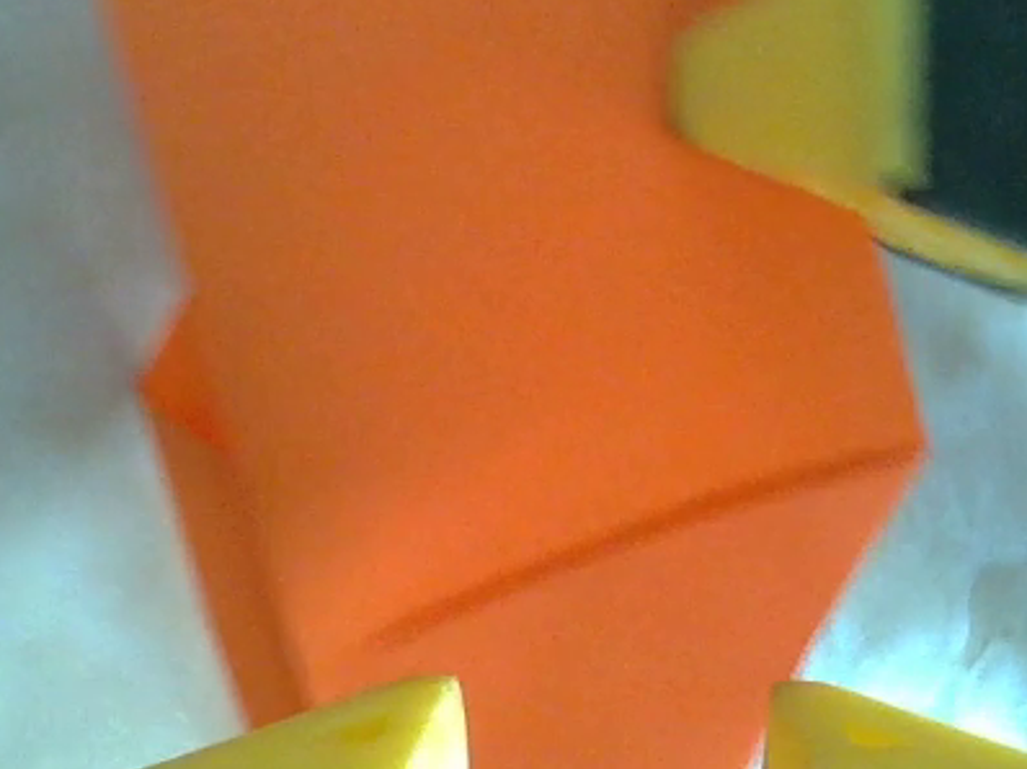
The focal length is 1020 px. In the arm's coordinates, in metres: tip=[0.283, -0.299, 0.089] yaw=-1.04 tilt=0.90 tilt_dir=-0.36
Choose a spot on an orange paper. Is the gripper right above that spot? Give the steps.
Orange paper: at (530, 396)
Going straight down, the gripper lands at: (352, 645)
Gap right in the image ~ 0.020 m
Gap up in the image ~ 0.032 m
Image right, in the arm's axes = (cos(yaw), sin(yaw)) = (cos(-1.04), sin(-1.04)) = (0.506, -0.862)
Image up, in the arm's axes = (-sin(yaw), cos(yaw)) = (0.862, 0.506)
Move = gap right * image right + gap up * image up = 0.020 * (0.506, -0.862) + 0.032 * (0.862, 0.506) = (0.038, -0.001) m
Target = tip + move = (0.283, -0.299) + (0.038, -0.001) = (0.321, -0.300) m
Length of the move = sqrt(0.038**2 + (-0.001)**2) = 0.038 m
Lined up (within 0.02 m)? 0.038 >= 0.02, so no
